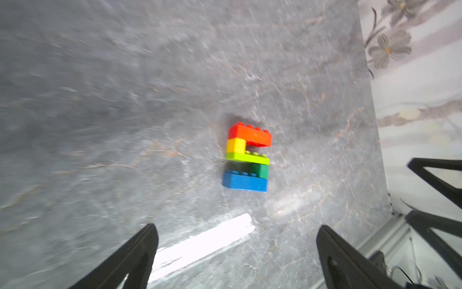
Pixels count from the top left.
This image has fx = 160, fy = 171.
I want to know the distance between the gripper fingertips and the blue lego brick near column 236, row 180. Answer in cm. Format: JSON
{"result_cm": 13.7}
